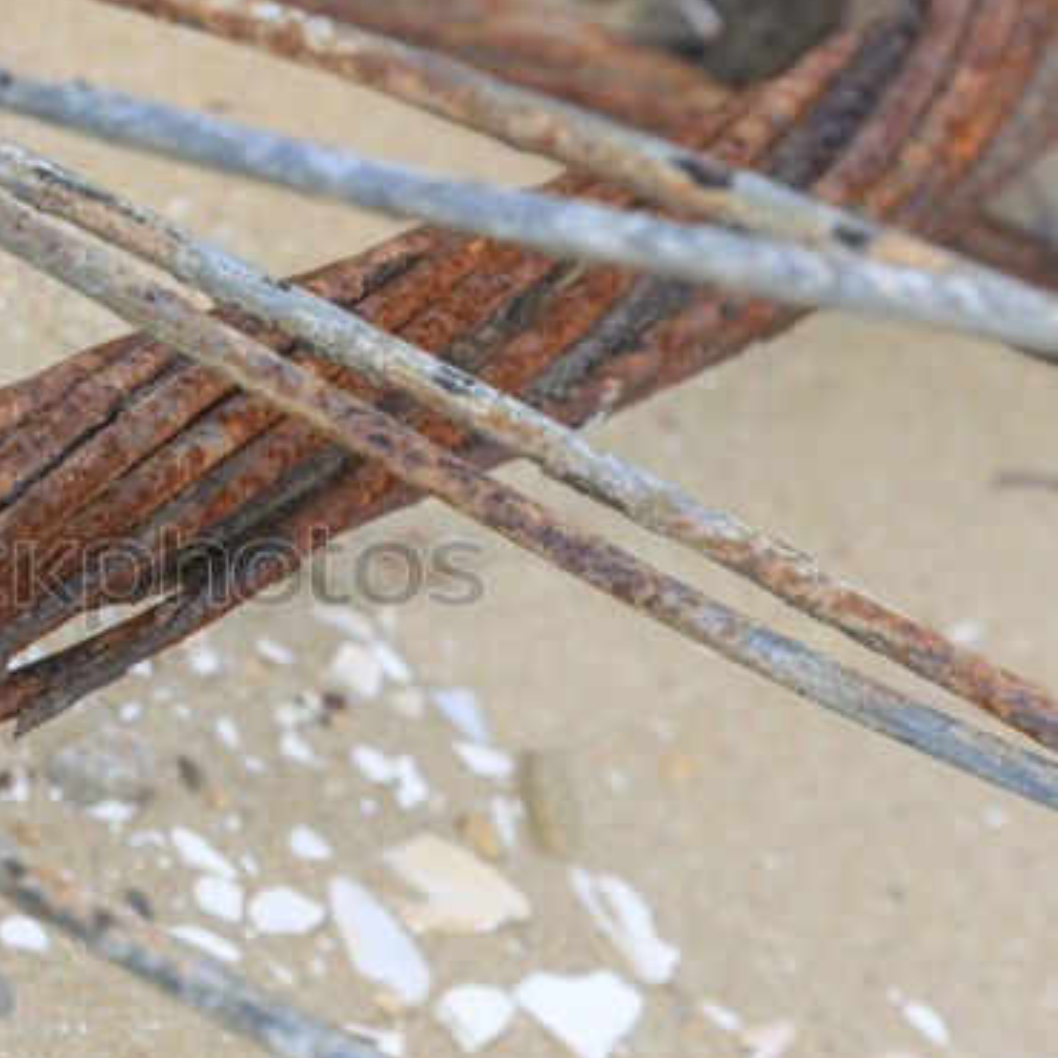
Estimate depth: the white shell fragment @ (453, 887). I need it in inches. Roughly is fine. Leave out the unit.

19

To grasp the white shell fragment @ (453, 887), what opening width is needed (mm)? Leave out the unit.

12

